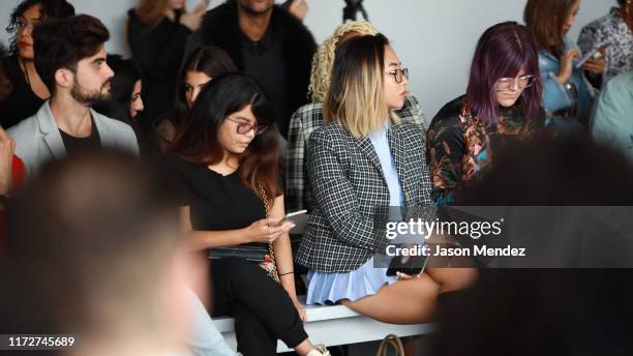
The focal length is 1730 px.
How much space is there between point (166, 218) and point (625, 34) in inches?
312

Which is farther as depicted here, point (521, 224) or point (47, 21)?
point (47, 21)

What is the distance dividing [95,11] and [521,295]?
7.02 metres

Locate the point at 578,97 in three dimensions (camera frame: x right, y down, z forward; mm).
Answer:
(1379, -422, 9102)

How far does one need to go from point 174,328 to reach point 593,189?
35.4 inches

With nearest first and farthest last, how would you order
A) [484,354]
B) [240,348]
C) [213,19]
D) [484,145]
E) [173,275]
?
[484,354] < [173,275] < [240,348] < [484,145] < [213,19]

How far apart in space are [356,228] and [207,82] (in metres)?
0.82

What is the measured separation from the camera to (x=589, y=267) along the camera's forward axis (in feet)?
5.45

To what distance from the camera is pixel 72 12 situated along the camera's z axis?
7.73 meters

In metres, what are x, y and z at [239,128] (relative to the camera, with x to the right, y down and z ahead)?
(-0.28, -0.18, 6.23)

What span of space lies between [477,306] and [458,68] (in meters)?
8.26

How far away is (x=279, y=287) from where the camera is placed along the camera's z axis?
5.91 meters

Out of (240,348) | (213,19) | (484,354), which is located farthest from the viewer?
(213,19)

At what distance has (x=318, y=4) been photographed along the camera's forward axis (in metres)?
9.15

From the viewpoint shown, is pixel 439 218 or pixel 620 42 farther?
pixel 620 42

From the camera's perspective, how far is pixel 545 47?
9.20 m

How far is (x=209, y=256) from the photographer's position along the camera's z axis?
6094mm

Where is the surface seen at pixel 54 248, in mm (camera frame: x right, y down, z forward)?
(-250, 68, 1653)

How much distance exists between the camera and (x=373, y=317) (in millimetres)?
6449

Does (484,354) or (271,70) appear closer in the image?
(484,354)

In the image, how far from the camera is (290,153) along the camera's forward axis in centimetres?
784

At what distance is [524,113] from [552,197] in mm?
5736

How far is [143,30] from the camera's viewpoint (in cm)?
862
